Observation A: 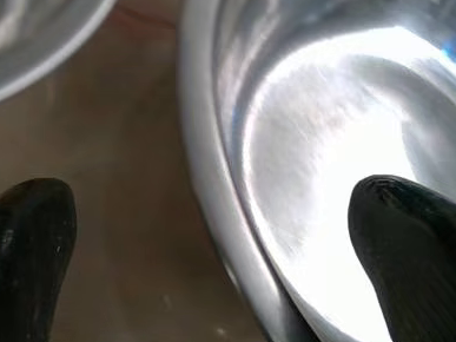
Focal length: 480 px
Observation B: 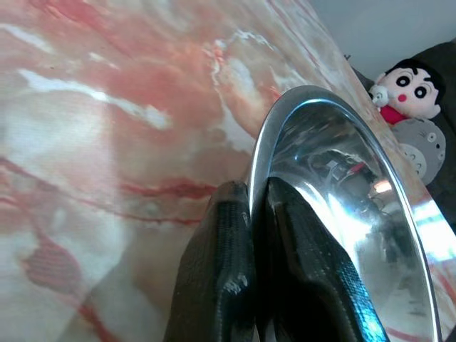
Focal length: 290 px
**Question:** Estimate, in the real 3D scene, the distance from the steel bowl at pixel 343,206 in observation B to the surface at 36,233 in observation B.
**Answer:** roughly 7.0 inches

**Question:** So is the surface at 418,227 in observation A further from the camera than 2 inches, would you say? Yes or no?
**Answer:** yes

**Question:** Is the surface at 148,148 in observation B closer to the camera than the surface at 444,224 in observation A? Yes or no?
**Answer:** no

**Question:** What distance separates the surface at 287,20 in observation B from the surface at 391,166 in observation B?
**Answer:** roughly 13.3 inches

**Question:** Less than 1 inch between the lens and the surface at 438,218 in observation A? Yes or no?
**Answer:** no

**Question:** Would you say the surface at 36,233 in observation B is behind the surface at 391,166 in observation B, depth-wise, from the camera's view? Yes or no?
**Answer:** no

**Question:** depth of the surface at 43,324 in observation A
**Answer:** roughly 3.2 inches

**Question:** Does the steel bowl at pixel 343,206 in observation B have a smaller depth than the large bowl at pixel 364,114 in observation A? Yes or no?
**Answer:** no

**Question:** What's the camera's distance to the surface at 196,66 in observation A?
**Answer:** roughly 3.7 inches

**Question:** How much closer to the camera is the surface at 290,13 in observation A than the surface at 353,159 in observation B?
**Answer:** 1.6 inches

